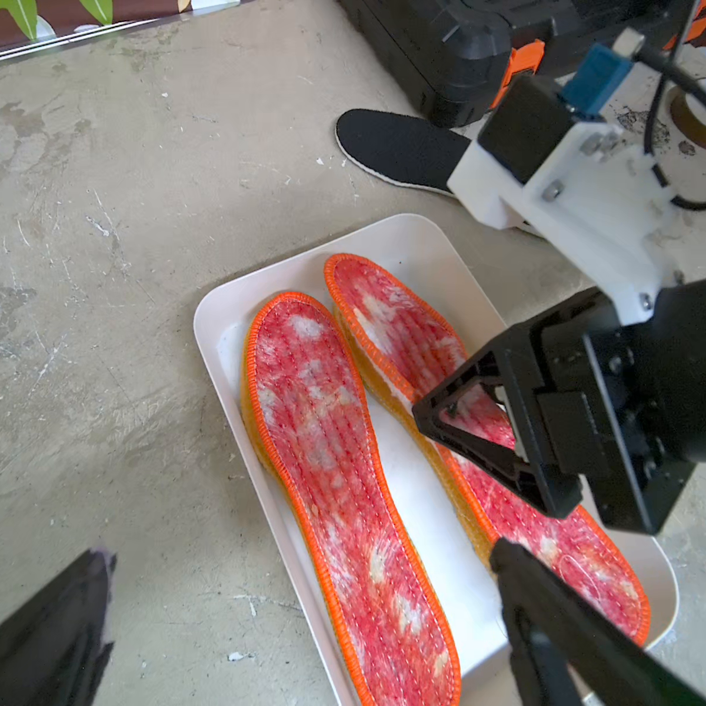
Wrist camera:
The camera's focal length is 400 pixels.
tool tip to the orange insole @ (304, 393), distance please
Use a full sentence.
The gap from the gripper tips to the orange insole @ (304, 393) is around 0.159 meters.

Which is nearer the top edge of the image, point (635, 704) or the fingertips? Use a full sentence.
The fingertips are nearer the top of the image than point (635, 704).

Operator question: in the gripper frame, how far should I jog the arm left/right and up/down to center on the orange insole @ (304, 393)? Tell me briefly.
Move 0.004 meters left and 0.051 meters down.

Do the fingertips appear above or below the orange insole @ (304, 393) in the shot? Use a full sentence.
The fingertips appear below the orange insole @ (304, 393) in the shot.

